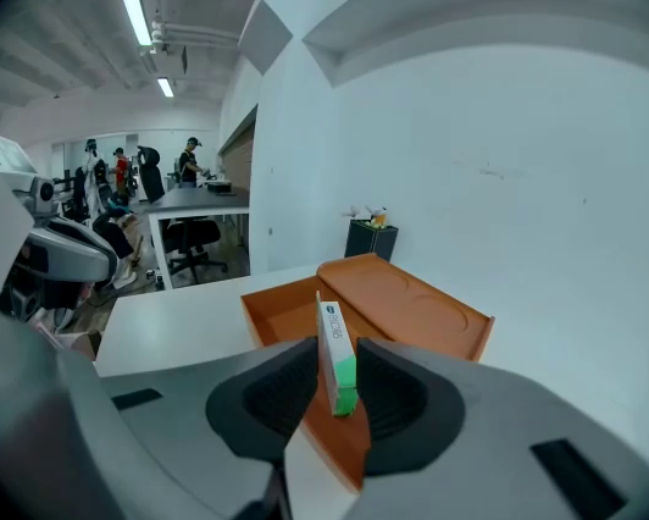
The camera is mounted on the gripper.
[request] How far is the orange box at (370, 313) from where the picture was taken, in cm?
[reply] 23
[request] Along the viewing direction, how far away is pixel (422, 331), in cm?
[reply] 20
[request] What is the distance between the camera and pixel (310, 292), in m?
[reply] 0.30
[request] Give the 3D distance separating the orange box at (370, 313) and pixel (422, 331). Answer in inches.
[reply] 3
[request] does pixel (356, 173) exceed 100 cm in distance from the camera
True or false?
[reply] false
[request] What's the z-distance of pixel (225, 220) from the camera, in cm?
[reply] 333
